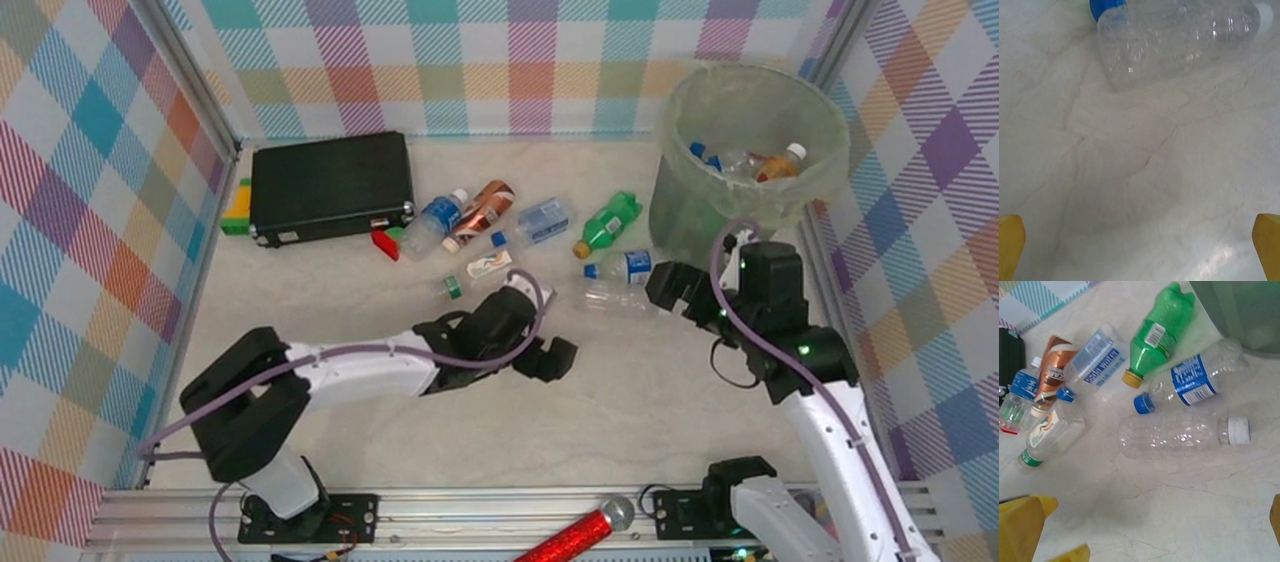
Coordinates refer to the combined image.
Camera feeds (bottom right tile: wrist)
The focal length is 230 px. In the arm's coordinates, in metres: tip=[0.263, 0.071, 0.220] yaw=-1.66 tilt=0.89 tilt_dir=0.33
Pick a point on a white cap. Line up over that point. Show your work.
White cap: pixel (1239, 431)
Going straight down, the gripper lands at: (1238, 503)
Offset right in the picture ≈ 0.018 m
Offset up in the picture ≈ 0.073 m
Picture right, in the arm's axes = (cos(yaw), sin(yaw)) = (cos(-1.66), sin(-1.66)) = (-0.089, -0.996)
Picture up, in the arm's axes = (-sin(yaw), cos(yaw)) = (0.996, -0.089)
Move = offset right × picture right + offset up × picture up = 0.018 × (-0.089, -0.996) + 0.073 × (0.996, -0.089) = (0.071, -0.024) m
Target = tip + move = (0.263, 0.071) + (0.071, -0.024) = (0.334, 0.047) m
Distance to move = √(0.071² + (-0.024)²) = 0.075 m
Lined up before the move (within 0.02 m)? 0.075 ≥ 0.02, so no
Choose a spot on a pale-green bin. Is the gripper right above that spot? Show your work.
Pale-green bin: pixel (1272, 316)
Going straight down, the gripper lands at: (1238, 503)
Offset right in the picture ≈ 0.066 m
Offset up in the picture ≈ 0.161 m
Picture right, in the arm's axes = (cos(yaw), sin(yaw)) = (cos(-1.66), sin(-1.66)) = (-0.089, -0.996)
Picture up, in the arm's axes = (-sin(yaw), cos(yaw)) = (0.996, -0.089)
Move = offset right × picture right + offset up × picture up = 0.066 × (-0.089, -0.996) + 0.161 × (0.996, -0.089) = (0.154, -0.080) m
Target = tip + move = (0.263, 0.071) + (0.154, -0.080) = (0.417, -0.009) m
Distance to move = √(0.154² + (-0.080)²) = 0.174 m
Lined up (within 0.02 m)? 0.174 ≥ 0.02, so no
